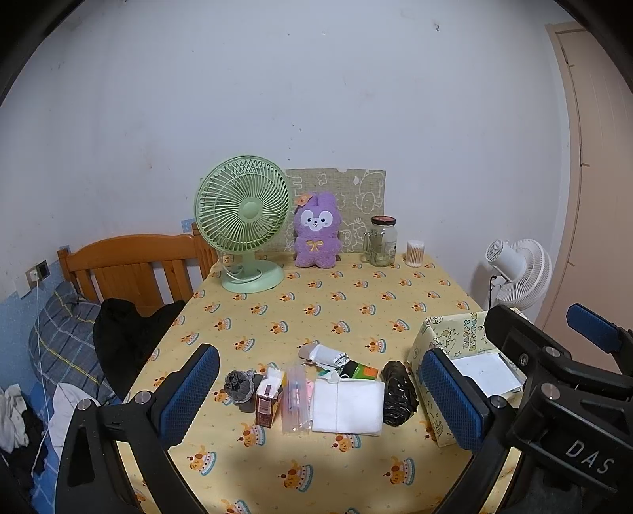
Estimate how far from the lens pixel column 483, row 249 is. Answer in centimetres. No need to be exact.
83 centimetres
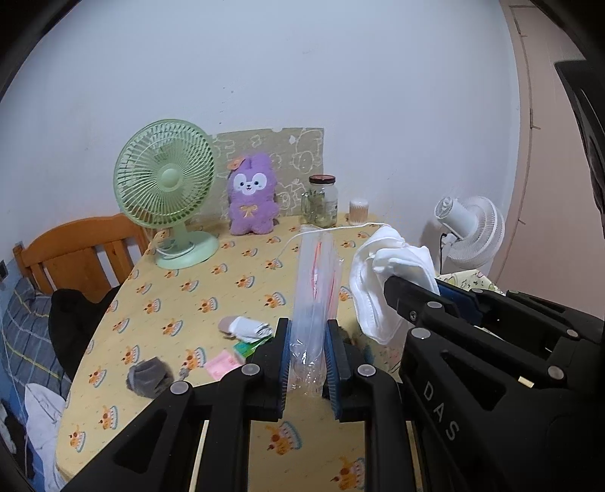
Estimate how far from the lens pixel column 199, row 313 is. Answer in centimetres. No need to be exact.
36 centimetres
